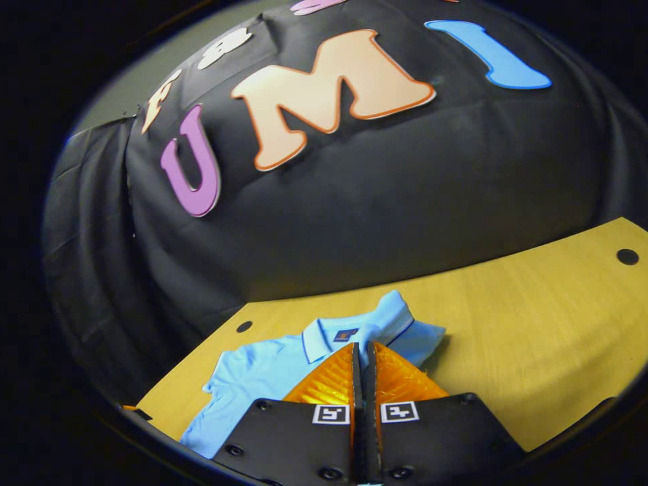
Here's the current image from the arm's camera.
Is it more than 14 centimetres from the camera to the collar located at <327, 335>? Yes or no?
yes

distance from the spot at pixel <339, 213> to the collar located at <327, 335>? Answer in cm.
I get 25.2 centimetres.

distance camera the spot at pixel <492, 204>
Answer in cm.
The spot at pixel <492, 204> sits about 28.3 centimetres away.

